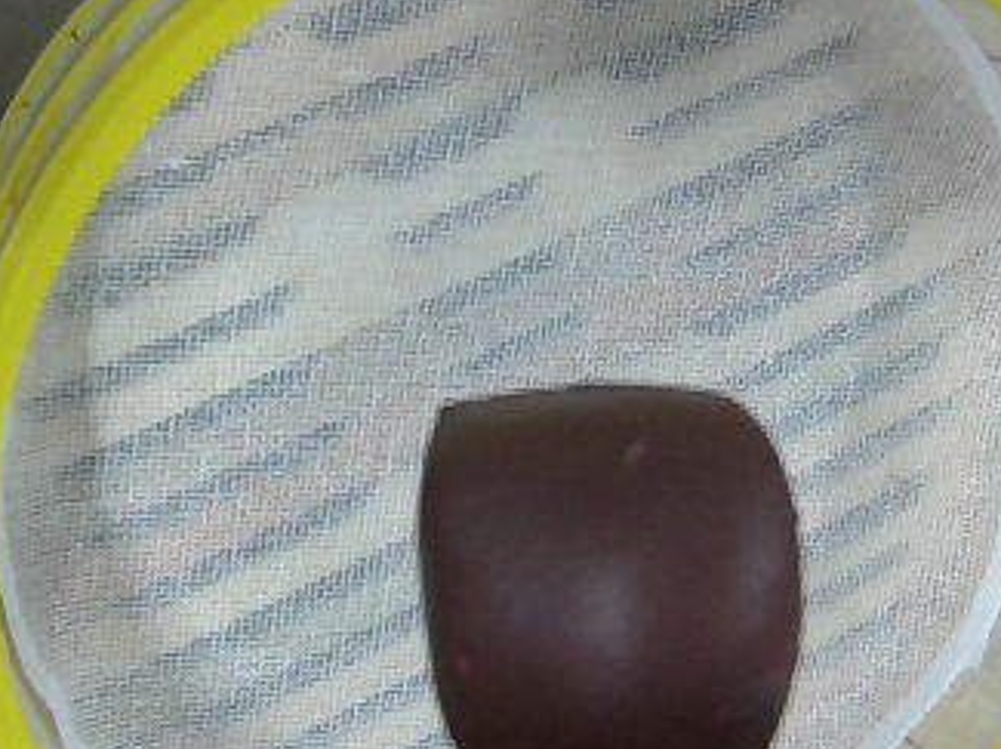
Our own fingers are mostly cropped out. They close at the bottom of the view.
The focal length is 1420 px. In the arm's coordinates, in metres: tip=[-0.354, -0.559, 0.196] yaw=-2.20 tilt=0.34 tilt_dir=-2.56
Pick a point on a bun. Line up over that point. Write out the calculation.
Bun: at (608, 602)
Going straight down, the gripper lands at: (354, 412)
Gap right in the image ≈ -0.008 m (measured in the arm's xy plane; from this camera angle, the point appears right of the landing spot)
Gap up in the image ≈ 0.031 m (measured in the arm's xy plane; from this camera angle, the point appears below the landing spot)
Image right, in the arm's axes = (cos(yaw), sin(yaw)) = (cos(-2.20), sin(-2.20)) = (-0.589, -0.808)
Image up, in the arm's axes = (-sin(yaw), cos(yaw)) = (0.808, -0.589)
Move = gap right × image right + gap up × image up = -0.008 × (-0.589, -0.808) + 0.031 × (0.808, -0.589) = (0.030, -0.012) m
New position = tip + move = (-0.354, -0.559) + (0.030, -0.012) = (-0.324, -0.571) m
Distance to move = √(0.030² + (-0.012)²) = 0.032 m
Already lined up (within 0.02 m)? 0.032 ≥ 0.02, so no
